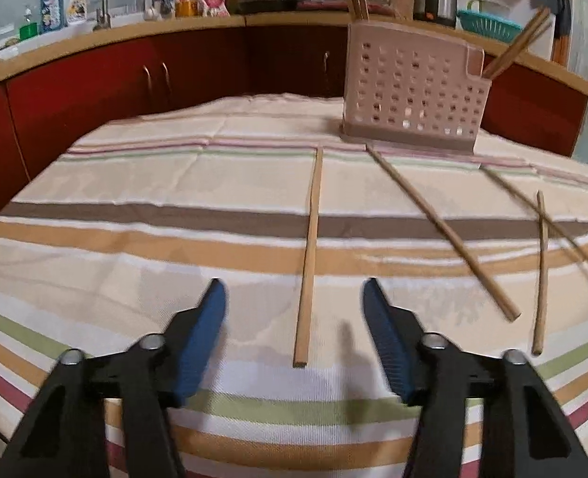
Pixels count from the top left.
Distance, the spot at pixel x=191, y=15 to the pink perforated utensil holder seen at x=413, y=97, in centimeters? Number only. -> 116.2
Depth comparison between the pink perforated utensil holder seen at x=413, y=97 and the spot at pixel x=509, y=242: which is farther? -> pink perforated utensil holder seen at x=413, y=97
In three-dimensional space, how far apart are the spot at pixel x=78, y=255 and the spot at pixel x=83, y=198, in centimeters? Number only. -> 8.9
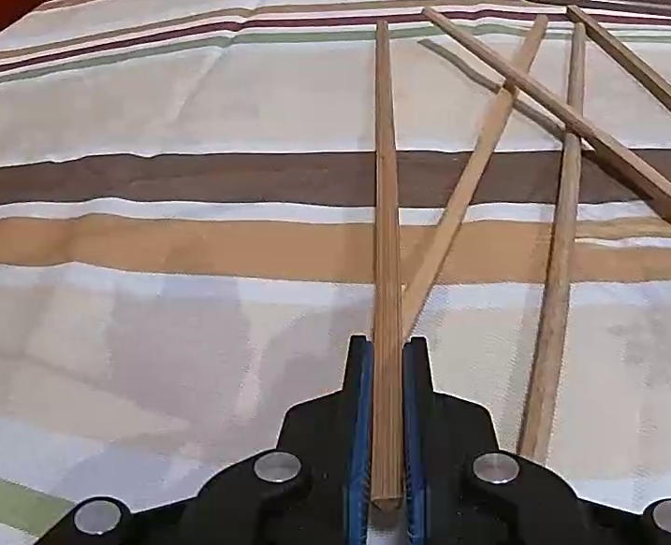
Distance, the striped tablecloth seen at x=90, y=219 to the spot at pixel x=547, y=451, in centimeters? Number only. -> 17.1
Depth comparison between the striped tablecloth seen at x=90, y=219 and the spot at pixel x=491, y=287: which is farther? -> striped tablecloth seen at x=90, y=219
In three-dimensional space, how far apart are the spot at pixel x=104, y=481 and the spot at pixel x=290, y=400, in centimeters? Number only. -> 5.2
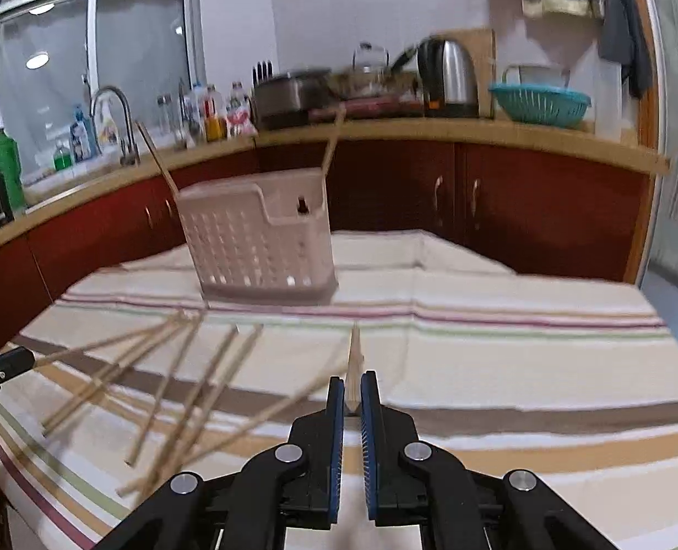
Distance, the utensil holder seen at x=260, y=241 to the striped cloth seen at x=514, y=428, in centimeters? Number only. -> 30.5
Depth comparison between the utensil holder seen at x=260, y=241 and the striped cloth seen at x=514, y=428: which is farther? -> utensil holder
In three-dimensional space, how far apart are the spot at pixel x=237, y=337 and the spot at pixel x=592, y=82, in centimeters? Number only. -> 117.7
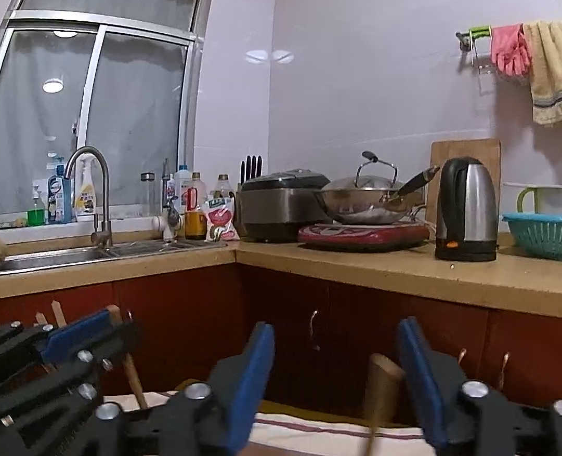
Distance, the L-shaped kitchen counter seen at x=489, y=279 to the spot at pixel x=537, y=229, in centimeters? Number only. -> 28.6
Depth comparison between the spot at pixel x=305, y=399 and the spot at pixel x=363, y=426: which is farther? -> spot at pixel x=305, y=399
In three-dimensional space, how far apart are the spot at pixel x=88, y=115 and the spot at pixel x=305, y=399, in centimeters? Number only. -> 144.5
